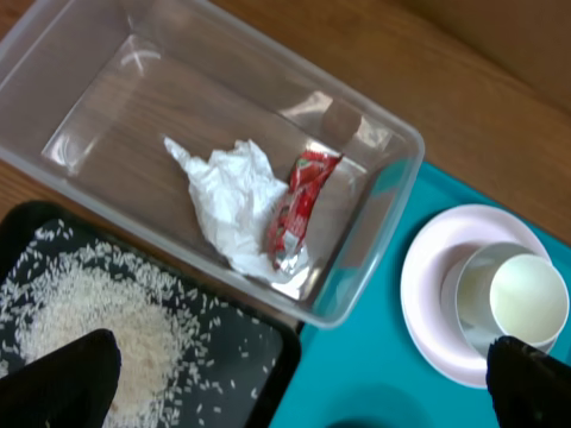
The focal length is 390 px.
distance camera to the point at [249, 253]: 35.4 centimetres
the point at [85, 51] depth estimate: 35.4 centimetres
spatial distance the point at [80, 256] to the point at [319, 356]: 24.3 centimetres
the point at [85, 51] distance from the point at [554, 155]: 53.5 centimetres
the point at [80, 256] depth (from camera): 36.1 centimetres
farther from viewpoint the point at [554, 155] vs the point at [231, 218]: The point at [554, 155]
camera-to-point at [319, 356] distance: 37.7 centimetres
